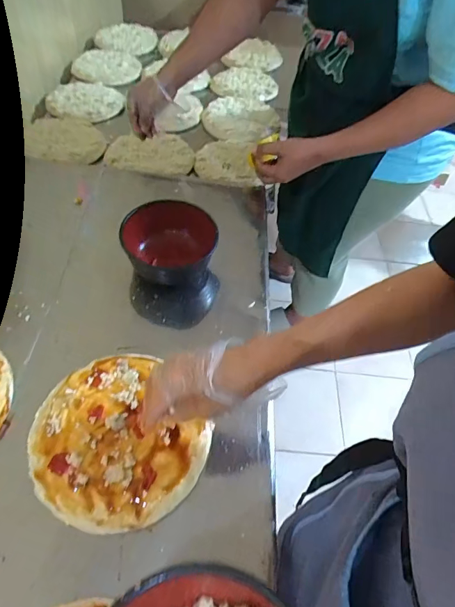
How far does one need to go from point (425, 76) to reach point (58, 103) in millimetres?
886

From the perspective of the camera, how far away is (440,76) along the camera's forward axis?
0.58 metres

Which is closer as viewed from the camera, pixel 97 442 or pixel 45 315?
pixel 97 442

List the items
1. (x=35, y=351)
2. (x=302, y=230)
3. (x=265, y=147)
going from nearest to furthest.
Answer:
(x=35, y=351) → (x=265, y=147) → (x=302, y=230)

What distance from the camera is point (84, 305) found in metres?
0.60

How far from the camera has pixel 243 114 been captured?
3.501 ft

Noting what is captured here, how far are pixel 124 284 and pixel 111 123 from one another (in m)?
0.65

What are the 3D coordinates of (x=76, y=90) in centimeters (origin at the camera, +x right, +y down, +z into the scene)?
(-42.4, -59.5, 111.1)

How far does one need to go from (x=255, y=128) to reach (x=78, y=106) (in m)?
0.46

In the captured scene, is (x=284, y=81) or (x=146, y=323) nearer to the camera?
(x=146, y=323)

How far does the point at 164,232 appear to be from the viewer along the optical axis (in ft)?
2.10

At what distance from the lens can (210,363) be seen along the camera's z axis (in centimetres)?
36.8

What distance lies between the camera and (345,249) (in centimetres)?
103.4

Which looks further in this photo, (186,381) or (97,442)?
(97,442)

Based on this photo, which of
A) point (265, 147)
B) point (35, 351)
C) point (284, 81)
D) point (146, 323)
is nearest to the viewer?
point (35, 351)

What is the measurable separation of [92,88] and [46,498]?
1115 millimetres

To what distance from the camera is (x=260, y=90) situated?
116.0cm

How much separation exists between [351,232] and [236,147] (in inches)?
13.76

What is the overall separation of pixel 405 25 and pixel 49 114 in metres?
0.87

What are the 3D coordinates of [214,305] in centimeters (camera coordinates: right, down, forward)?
(-2.0, 0.4, 61.1)

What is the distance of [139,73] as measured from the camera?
121.7cm

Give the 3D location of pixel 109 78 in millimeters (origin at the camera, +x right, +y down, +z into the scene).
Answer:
(-346, -660, 1163)

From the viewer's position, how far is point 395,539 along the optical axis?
0.29 metres
